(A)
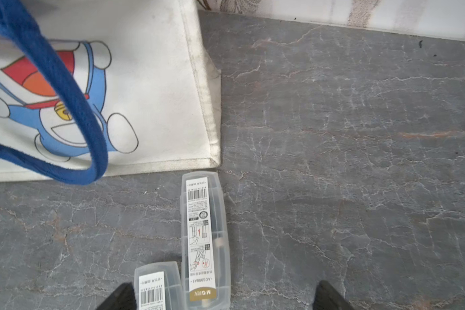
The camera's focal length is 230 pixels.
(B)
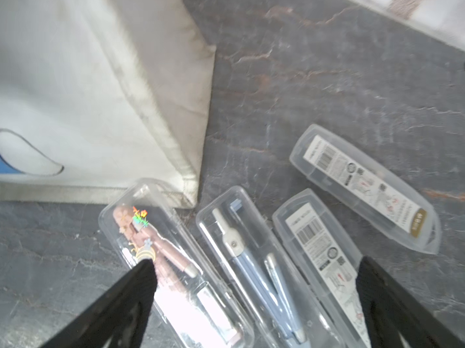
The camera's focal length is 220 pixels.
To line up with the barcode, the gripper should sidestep right.
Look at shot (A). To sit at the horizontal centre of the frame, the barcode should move right.
